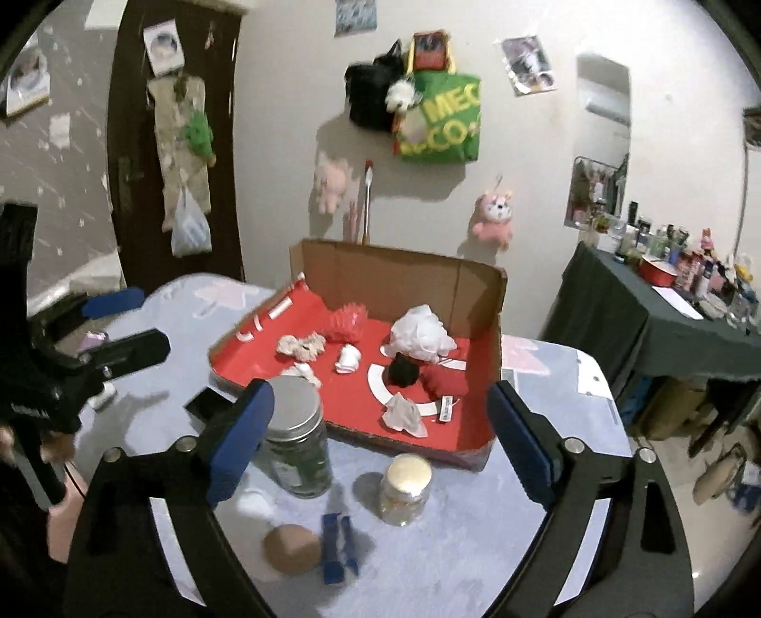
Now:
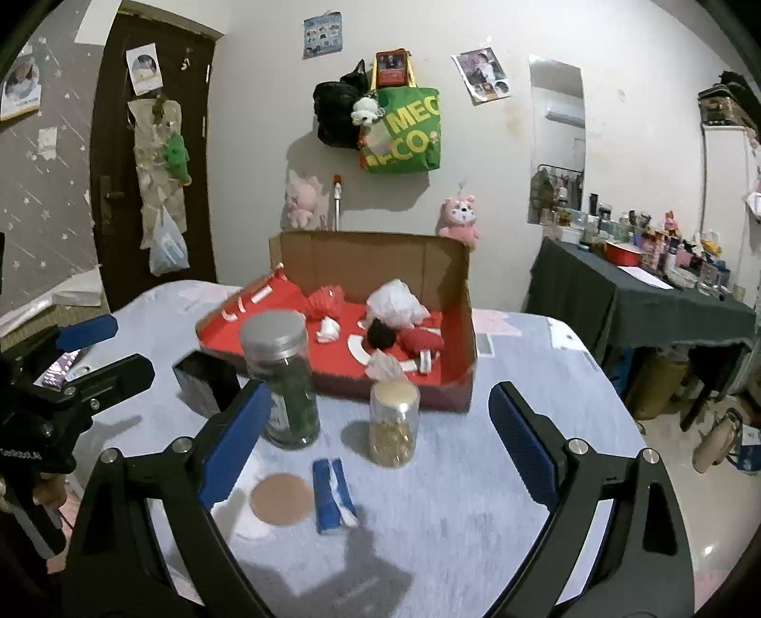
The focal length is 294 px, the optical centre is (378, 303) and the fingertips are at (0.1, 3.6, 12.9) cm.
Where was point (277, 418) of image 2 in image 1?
[290, 478]
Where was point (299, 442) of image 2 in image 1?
[311, 494]
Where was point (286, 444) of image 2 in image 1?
[297, 494]
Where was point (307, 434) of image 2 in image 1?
[319, 488]
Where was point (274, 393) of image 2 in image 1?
[287, 462]
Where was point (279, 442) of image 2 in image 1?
[291, 490]
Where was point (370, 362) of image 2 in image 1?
[388, 405]
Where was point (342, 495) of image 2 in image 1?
[347, 555]
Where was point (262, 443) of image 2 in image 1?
[274, 486]
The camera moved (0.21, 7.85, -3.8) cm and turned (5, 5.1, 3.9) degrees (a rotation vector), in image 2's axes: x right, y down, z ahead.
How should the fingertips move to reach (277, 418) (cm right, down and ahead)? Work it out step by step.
Same point in image 1: (290, 478)
Lens distortion: too large to triangulate
Depth ≈ 23.2 cm
Right of the camera ≈ -8.8 cm
Down from the camera ≈ 10.0 cm
Offset = (right, down, depth) - fingertips = (-8.8, 10.0, 23.2) - (0.1, 3.6, 12.9) = (-8.9, 6.4, 10.3) cm
Between the fingers? no
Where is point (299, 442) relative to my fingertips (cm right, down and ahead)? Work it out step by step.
Same point in image 1: (311, 494)
Lens distortion: too large to triangulate
Depth ≈ 25.1 cm
Right of the camera ≈ -7.5 cm
Down from the camera ≈ 13.3 cm
Offset = (right, down, depth) - fingertips = (-7.5, 13.3, 25.1) - (0.1, 3.6, 12.9) = (-7.6, 9.7, 12.2) cm
Between the fingers? no
